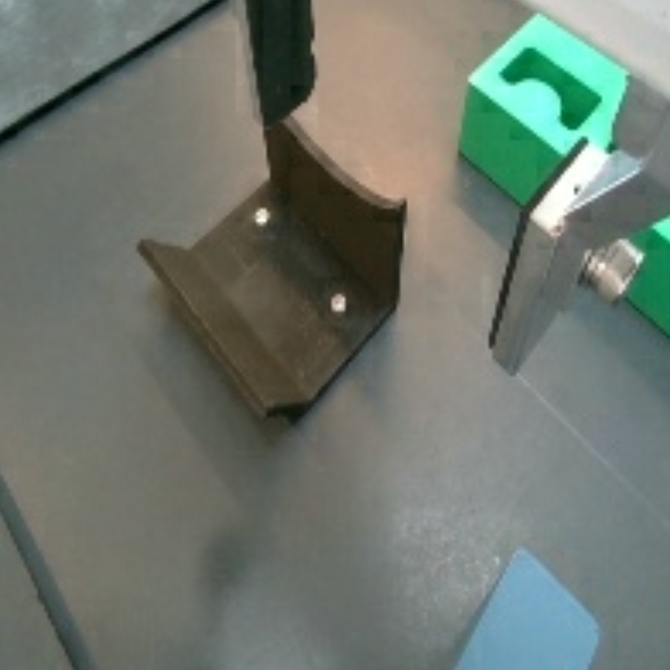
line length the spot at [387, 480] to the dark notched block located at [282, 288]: 11.4 cm
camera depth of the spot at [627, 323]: 33.1 cm
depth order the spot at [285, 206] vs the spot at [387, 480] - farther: The spot at [285, 206]
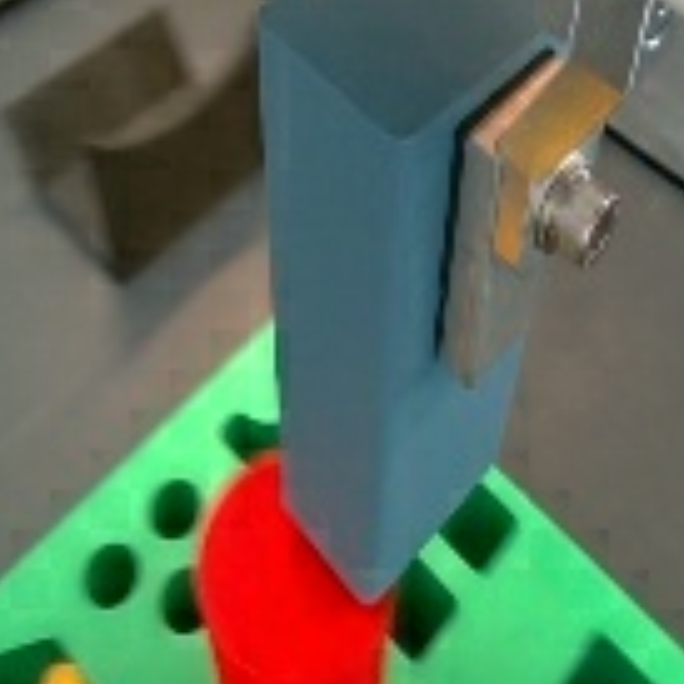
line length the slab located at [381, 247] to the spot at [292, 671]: 9.2 cm
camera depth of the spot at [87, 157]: 39.6 cm
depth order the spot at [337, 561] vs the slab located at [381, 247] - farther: The spot at [337, 561]
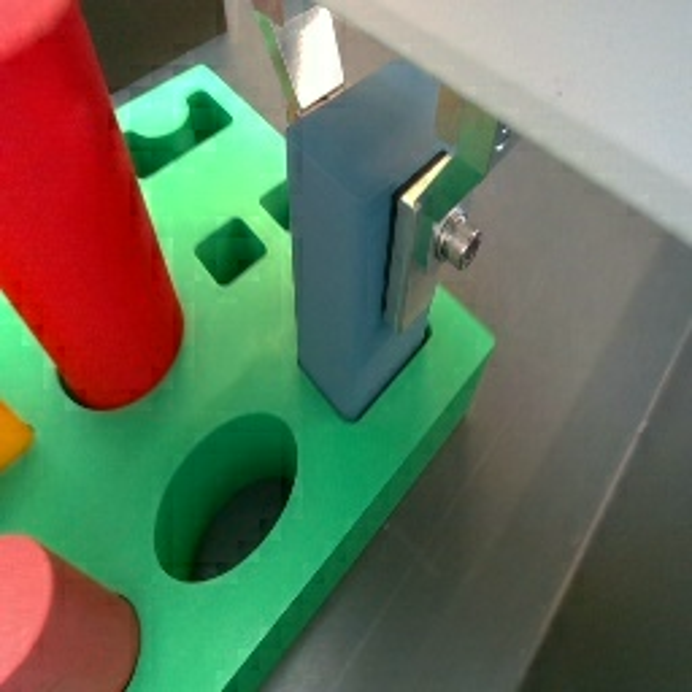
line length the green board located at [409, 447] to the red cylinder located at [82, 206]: 12.5 cm
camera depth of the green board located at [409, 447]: 16.6 cm
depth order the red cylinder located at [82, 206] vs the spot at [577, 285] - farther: The spot at [577, 285]
